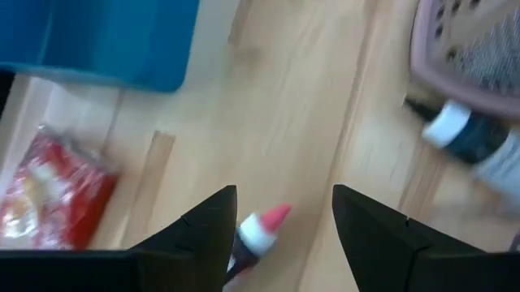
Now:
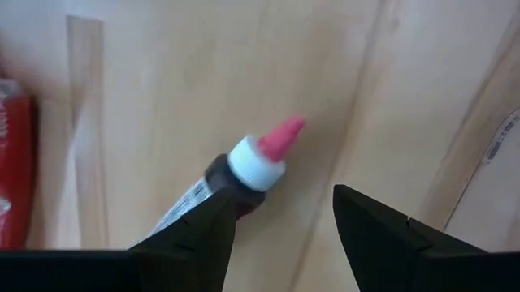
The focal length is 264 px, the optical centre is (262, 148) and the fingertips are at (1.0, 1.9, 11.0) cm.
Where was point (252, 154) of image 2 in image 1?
[256, 225]
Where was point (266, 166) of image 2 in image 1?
[264, 235]
